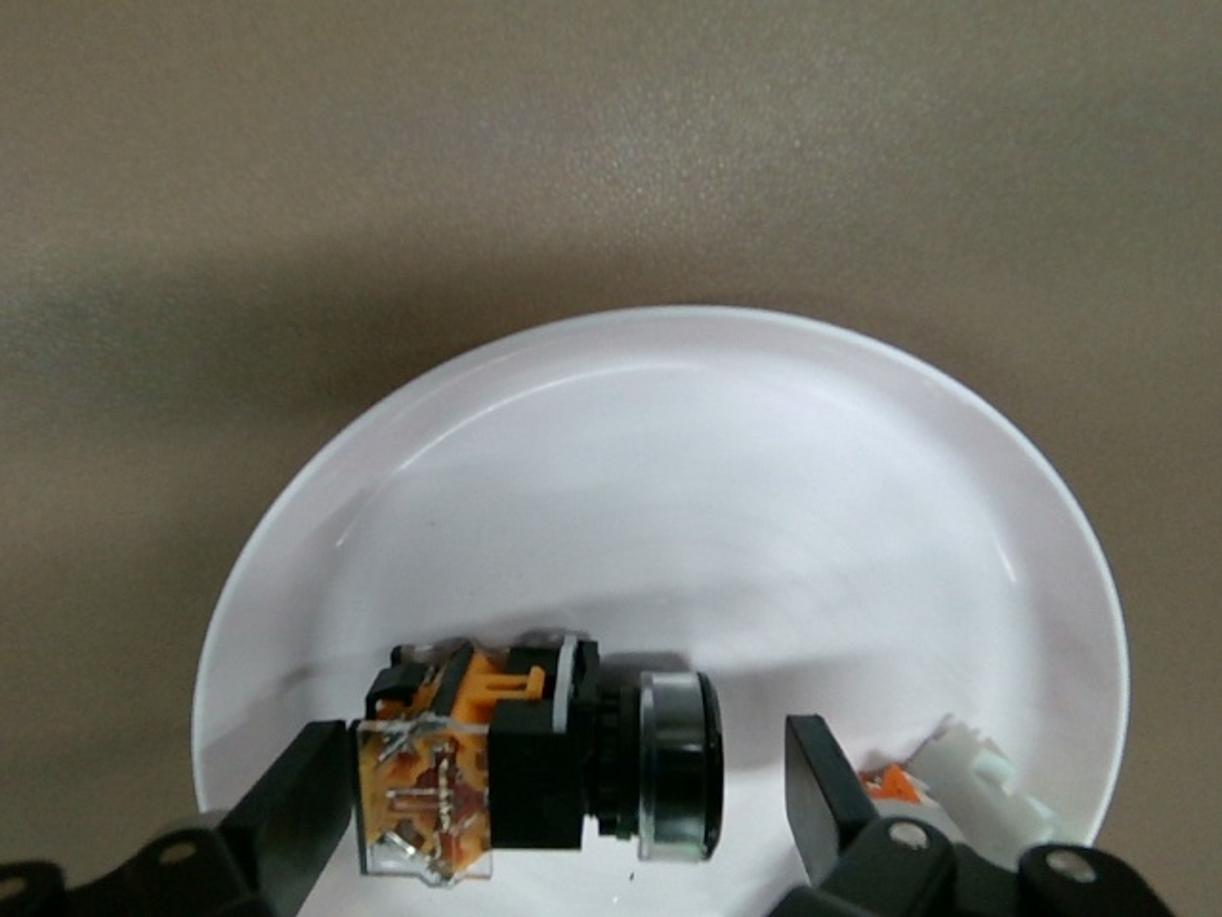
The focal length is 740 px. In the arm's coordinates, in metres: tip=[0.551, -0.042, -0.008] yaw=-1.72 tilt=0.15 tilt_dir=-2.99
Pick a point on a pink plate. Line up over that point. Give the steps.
Pink plate: at (766, 459)
Spot straight below the gripper: (566, 730)
Error right in the picture ≈ 0.042 m
Error up in the picture ≈ 0.062 m
Picture right, in the arm's axes = (cos(yaw), sin(yaw)) = (cos(-1.72), sin(-1.72)) = (-0.149, -0.989)
Picture up, in the arm's axes = (-sin(yaw), cos(yaw)) = (0.989, -0.149)
Move = error right × picture right + error up × picture up = 0.042 × (-0.149, -0.989) + 0.062 × (0.989, -0.149) = (0.055, -0.051) m
Goal = tip + move = (0.551, -0.042) + (0.055, -0.051) = (0.606, -0.093) m
Distance to move = √(0.055² + (-0.051)²) = 0.075 m
Lined up before moving (within 0.02 m)? 0.075 ≥ 0.02, so no
